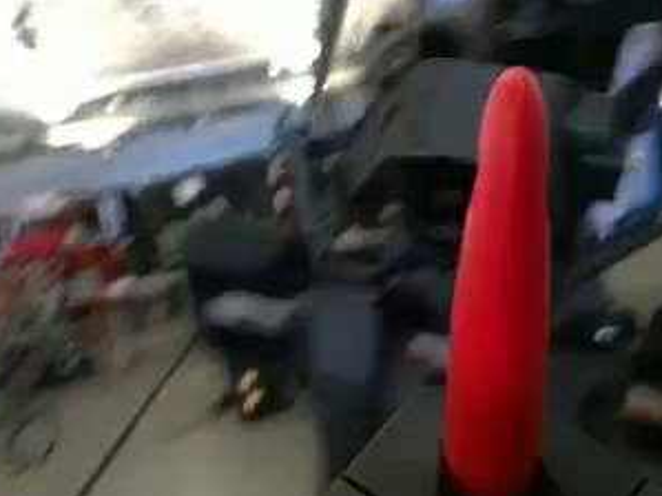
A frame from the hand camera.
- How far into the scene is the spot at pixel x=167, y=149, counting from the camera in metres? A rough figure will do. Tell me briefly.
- Close to 4.9 meters.
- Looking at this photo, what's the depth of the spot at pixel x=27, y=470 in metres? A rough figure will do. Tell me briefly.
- It's about 4.2 meters away.
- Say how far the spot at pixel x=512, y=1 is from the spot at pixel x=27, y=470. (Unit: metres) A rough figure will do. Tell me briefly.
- About 4.5 meters.
